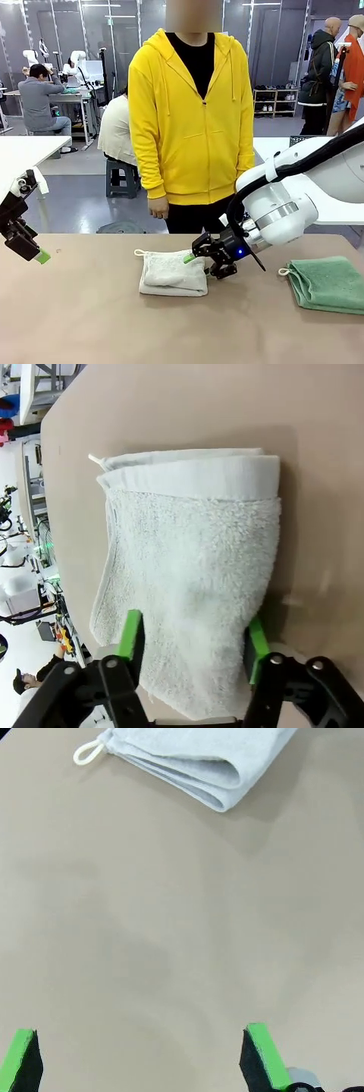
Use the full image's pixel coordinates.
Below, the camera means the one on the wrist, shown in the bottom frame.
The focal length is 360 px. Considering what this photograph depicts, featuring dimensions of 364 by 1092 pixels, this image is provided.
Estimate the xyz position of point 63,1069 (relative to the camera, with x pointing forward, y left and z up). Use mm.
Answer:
(311, 111, -152)

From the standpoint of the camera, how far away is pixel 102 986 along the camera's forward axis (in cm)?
32.8

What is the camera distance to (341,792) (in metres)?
0.374

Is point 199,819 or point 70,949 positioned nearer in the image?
point 70,949

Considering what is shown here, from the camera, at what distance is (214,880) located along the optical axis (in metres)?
0.350

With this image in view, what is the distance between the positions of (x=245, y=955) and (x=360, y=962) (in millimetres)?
122

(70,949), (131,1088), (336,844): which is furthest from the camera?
(336,844)

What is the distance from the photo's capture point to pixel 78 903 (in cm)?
34.4

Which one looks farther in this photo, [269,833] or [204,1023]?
[269,833]

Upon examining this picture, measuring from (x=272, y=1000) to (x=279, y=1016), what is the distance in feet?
0.055

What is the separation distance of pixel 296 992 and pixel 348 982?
5.7 cm

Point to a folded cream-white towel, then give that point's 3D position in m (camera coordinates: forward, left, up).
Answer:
(199, 739), at (0.370, -0.022, 0.186)

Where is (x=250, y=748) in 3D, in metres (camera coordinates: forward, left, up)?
(0.357, -0.075, 0.171)

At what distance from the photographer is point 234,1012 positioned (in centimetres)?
32.4

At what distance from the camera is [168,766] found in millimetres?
371

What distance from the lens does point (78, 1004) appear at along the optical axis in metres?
0.324

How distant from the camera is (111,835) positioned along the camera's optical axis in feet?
1.177

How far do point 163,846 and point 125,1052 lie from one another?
20.1 cm
